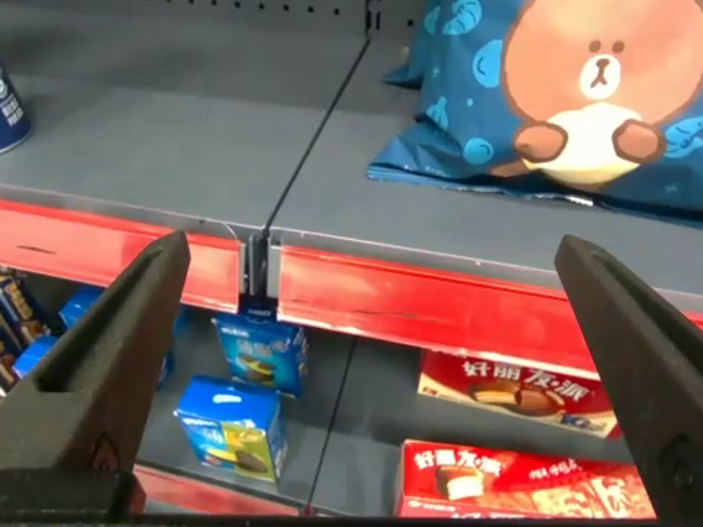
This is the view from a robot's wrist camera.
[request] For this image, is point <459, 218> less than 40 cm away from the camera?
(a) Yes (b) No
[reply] (a) Yes
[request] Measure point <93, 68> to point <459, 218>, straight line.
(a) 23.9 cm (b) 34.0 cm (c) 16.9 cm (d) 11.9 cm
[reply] (b) 34.0 cm
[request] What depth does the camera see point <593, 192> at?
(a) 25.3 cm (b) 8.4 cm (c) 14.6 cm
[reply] (a) 25.3 cm
